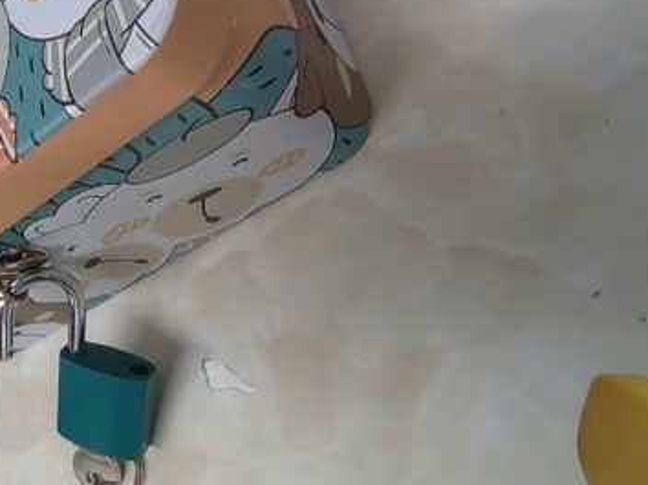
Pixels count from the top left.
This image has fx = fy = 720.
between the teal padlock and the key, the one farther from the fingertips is the key.
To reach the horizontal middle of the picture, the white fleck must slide right.
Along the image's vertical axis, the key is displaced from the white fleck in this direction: down.
